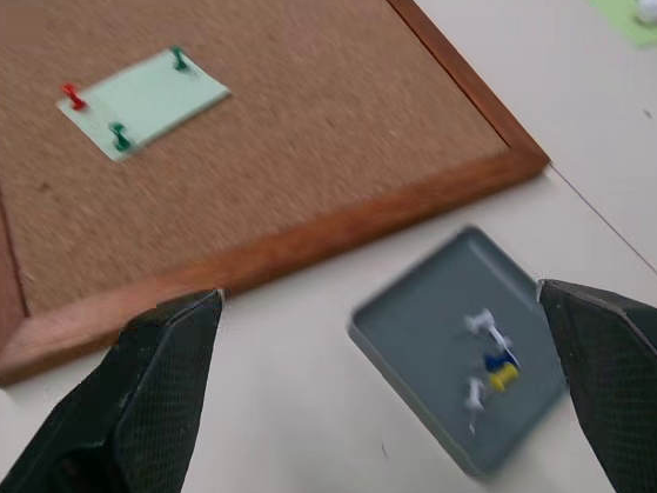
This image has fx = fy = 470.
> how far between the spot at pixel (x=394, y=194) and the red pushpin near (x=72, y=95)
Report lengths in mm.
177 mm
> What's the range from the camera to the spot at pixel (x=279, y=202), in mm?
235 mm
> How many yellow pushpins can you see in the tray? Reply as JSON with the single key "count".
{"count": 1}
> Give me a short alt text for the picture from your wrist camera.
Corkboard and pushpin tray between gripper fingers
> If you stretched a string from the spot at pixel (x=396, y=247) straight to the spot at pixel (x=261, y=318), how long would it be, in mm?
79 mm
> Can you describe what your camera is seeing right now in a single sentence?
A wood-framed corkboard with a pale green note pinned to it lies on a white surface, next to a grey tray of loose pushpins, with my dark gripper fingers at the lower edges.
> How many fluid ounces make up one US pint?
One US pint is 16 US fluid ounces.
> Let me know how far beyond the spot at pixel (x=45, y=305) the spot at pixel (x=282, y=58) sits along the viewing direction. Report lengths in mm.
93 mm
